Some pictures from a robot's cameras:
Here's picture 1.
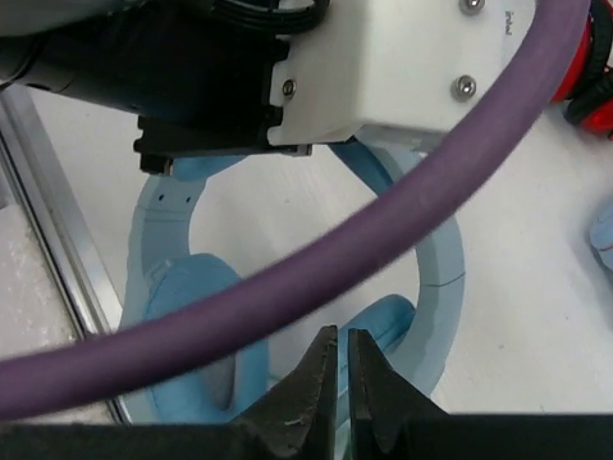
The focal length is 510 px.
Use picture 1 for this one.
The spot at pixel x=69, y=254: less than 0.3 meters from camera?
No.

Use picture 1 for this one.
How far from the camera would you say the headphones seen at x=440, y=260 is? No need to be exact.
0.21 meters.

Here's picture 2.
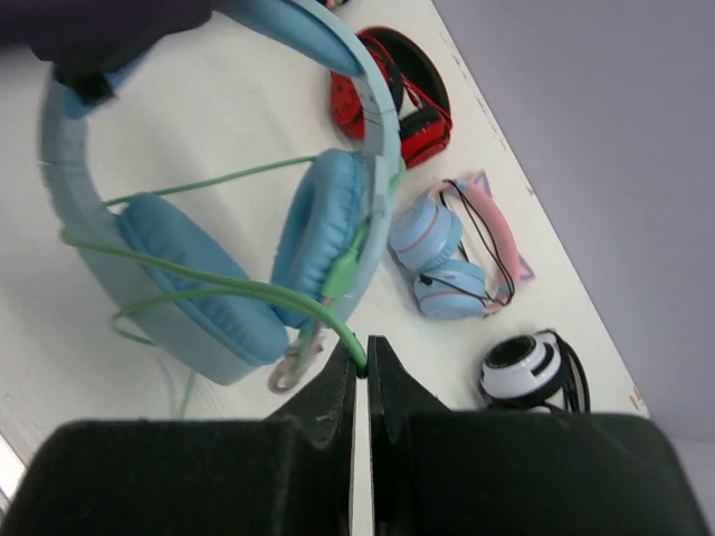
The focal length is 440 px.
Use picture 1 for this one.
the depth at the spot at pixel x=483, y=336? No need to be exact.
0.41 meters.

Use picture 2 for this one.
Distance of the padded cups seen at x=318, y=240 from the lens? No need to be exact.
0.24 meters.

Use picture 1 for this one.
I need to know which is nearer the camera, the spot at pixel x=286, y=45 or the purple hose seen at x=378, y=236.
The purple hose seen at x=378, y=236.

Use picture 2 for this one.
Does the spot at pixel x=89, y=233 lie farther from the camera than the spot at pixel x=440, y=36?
No.

